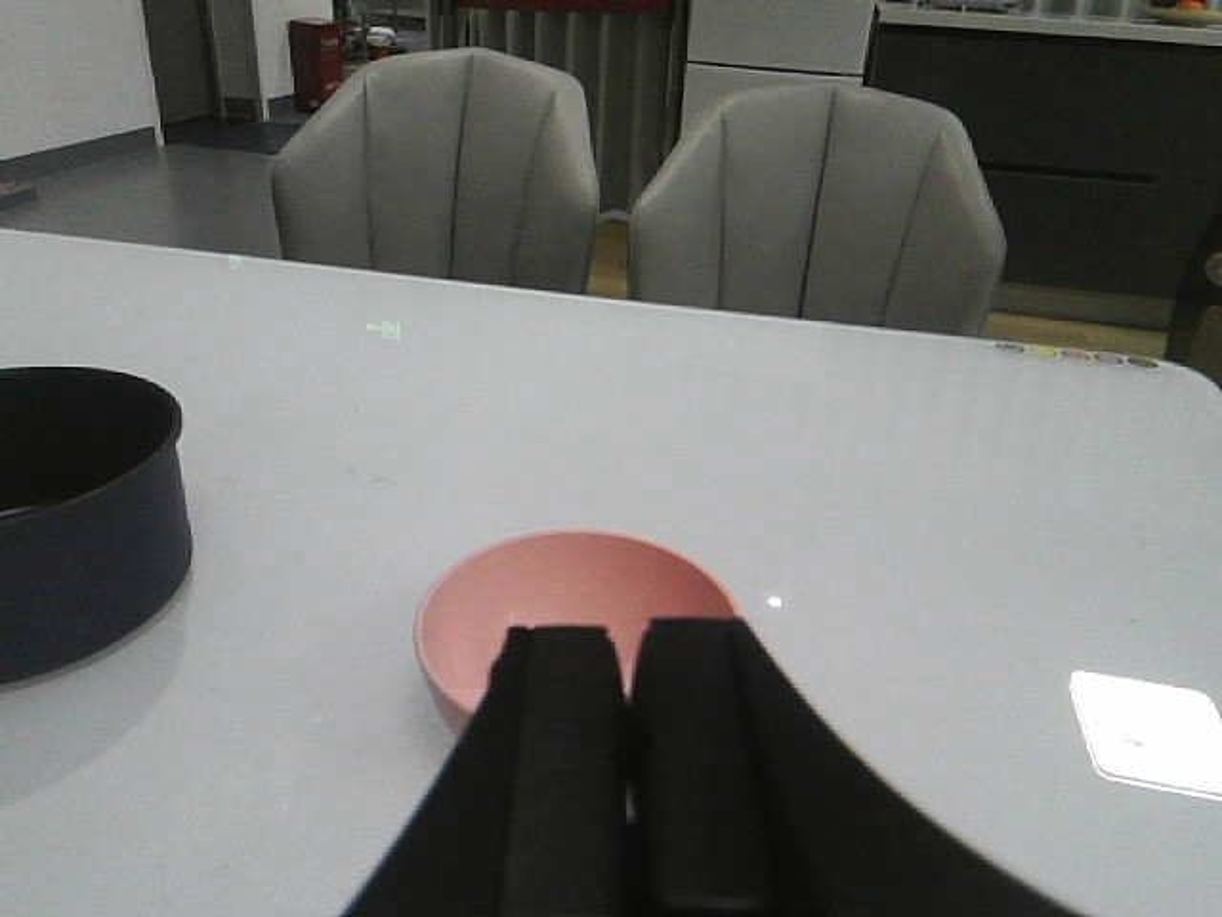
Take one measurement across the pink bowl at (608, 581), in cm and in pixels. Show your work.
Real size ≈ 13.4 cm
Edge pixels: (417, 652), (711, 576)
Apparent size = √((711 - 417)² + (652 - 576)²) = 304 px
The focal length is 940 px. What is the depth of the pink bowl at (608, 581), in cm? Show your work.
Depth = focal length · real size / apparent size = 940 · 13.4 / 304 = 41.4 cm
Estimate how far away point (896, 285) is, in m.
1.273
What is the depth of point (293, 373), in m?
0.737
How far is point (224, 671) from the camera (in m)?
0.438
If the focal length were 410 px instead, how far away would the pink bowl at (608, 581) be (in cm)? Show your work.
Depth = focal length · real size / apparent size = 410 · 13.4 / 304 = 18.1 cm
